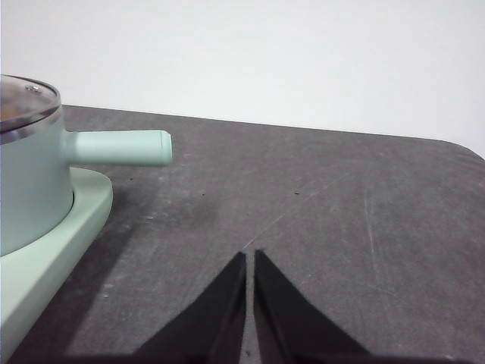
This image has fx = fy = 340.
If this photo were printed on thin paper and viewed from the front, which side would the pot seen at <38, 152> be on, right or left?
left
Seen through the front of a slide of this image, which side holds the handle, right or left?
left
